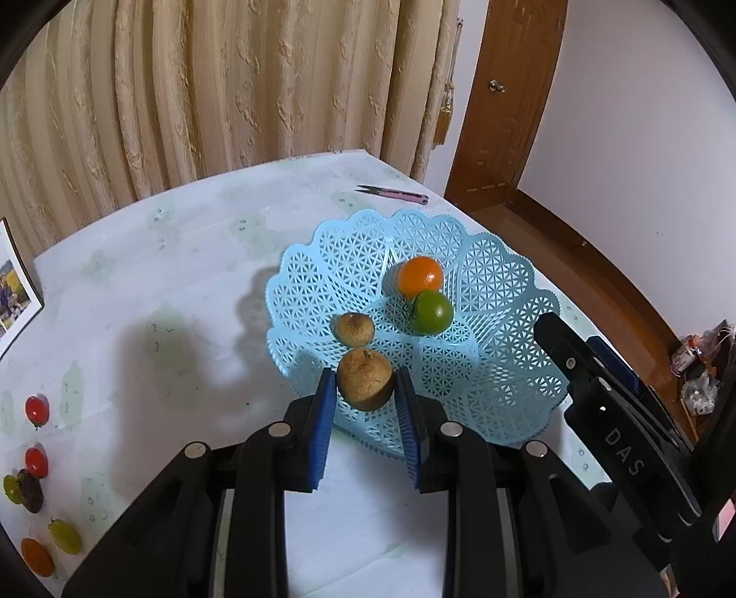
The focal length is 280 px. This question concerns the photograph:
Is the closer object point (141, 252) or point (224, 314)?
point (224, 314)

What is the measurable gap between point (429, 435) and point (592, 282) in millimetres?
2364

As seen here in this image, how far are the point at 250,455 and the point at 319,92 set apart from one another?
950mm

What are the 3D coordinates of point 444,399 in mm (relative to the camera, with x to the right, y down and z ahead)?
(56, 68, 186)

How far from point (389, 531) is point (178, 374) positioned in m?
0.18

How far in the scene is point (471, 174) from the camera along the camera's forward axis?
158.5 centimetres

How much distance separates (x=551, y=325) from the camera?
0.389ft

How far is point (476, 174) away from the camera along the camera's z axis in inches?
63.44

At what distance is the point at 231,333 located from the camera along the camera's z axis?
0.685 feet

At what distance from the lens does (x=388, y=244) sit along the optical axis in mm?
253

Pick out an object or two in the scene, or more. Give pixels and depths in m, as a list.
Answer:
- basket [487, 395]: 0.181 m
- brown fruit [365, 386]: 0.119 m
- green fruit [432, 311]: 0.201 m
- orange fruit [420, 277]: 0.225 m
- table [184, 285]: 0.236 m

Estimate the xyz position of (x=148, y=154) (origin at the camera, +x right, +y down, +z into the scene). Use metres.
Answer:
(-0.552, -0.379, 0.485)

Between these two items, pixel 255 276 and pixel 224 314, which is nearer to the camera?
pixel 224 314

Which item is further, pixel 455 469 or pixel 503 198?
pixel 503 198

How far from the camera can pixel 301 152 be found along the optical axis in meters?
0.82

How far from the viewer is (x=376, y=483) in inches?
5.87

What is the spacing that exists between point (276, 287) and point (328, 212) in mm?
188

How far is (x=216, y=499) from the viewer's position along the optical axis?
5.8 centimetres
